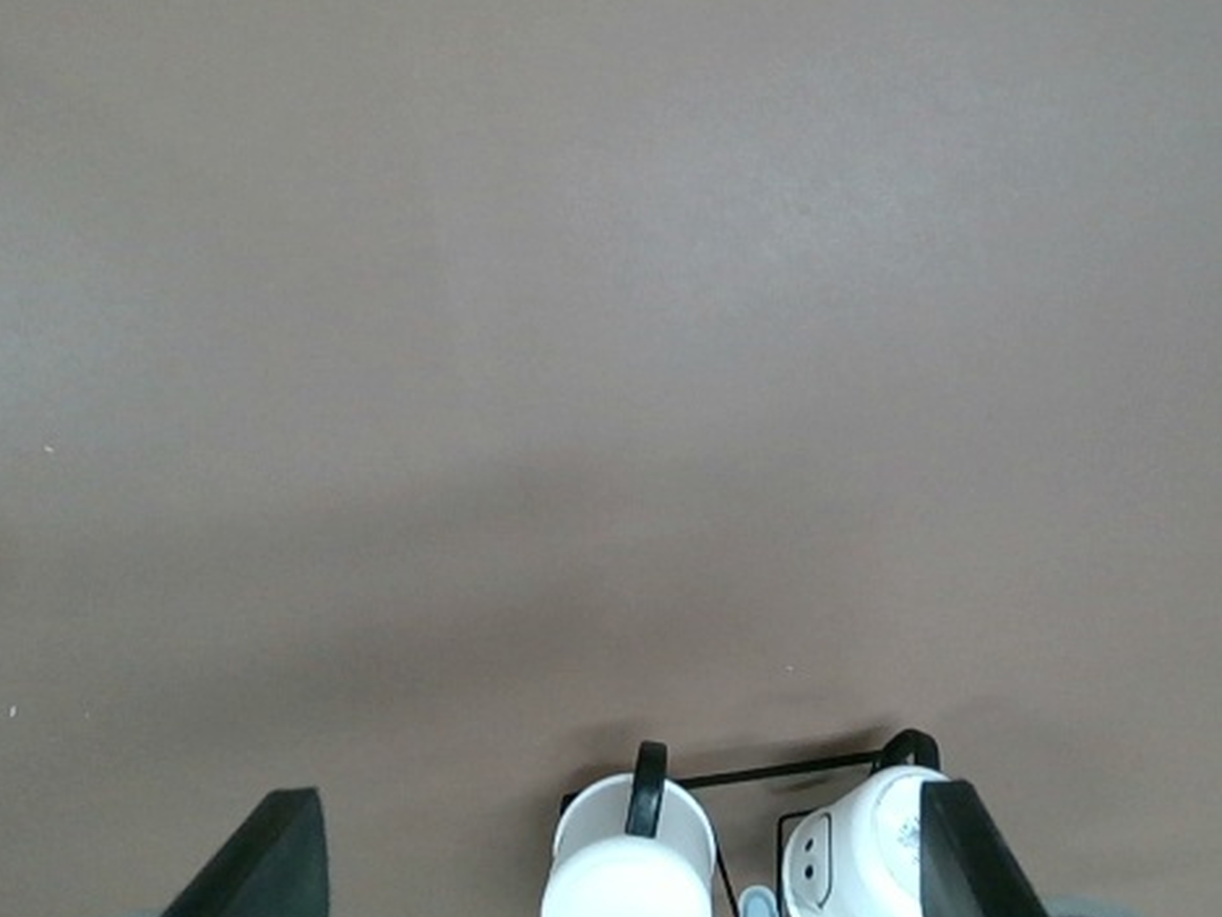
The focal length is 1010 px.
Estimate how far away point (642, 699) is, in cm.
65.2
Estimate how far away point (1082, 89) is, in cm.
61.1
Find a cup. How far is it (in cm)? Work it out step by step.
Pixel: (629, 900)
Endpoints: (552, 870), (709, 877)
Size in the image = sqrt((709 - 552)**2 + (877 - 870)**2) = 157 px
Real size ~ 8.5 cm
Depth = focal length * real size / size in the image = 1010 * 8.5 / 157 = 54.7 cm
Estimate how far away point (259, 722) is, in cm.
64.7
